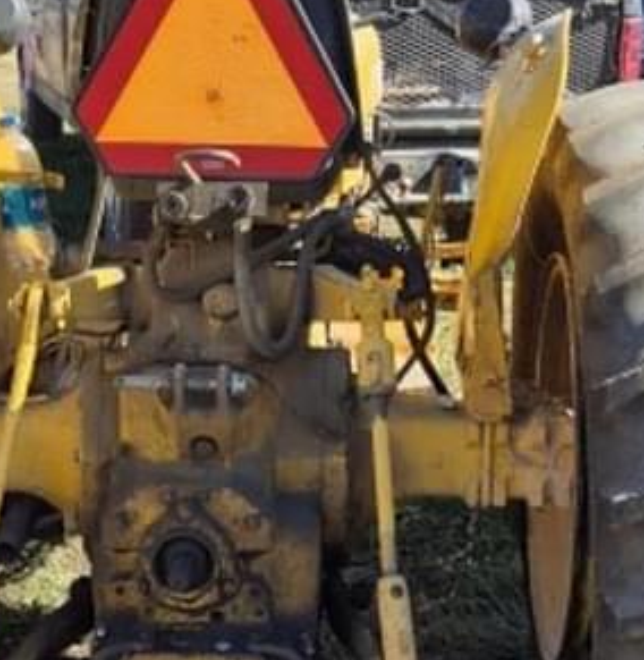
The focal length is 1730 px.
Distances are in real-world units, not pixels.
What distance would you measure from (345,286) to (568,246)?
18.4 inches

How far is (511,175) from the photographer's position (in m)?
3.07

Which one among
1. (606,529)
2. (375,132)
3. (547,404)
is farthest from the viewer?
(375,132)

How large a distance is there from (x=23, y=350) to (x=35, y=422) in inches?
5.8

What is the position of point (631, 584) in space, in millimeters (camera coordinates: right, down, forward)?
(510, 420, 2881)

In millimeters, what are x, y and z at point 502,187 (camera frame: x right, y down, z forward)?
(317, -251, 3089)

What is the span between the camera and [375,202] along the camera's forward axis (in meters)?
4.26

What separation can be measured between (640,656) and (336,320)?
1.04 m

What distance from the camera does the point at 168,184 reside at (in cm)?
326

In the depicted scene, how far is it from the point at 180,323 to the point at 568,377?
38.8 inches

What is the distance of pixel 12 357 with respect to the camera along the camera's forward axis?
12.5ft

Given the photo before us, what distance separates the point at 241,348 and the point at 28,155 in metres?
0.94

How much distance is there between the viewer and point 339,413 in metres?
3.43

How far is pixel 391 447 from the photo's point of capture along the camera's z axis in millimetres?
3395

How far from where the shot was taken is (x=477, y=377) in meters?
3.35

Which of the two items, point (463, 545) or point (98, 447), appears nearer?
point (98, 447)

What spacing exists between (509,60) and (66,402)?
1.11 meters

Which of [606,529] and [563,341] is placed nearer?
[606,529]

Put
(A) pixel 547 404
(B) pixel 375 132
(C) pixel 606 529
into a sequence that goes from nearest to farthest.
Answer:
(C) pixel 606 529 < (A) pixel 547 404 < (B) pixel 375 132

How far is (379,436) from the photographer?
3.18m

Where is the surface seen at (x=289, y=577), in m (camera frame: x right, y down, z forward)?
(-0.06, 0.48, 3.33)

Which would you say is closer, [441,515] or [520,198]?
[520,198]

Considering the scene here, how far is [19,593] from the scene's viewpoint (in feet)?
15.1
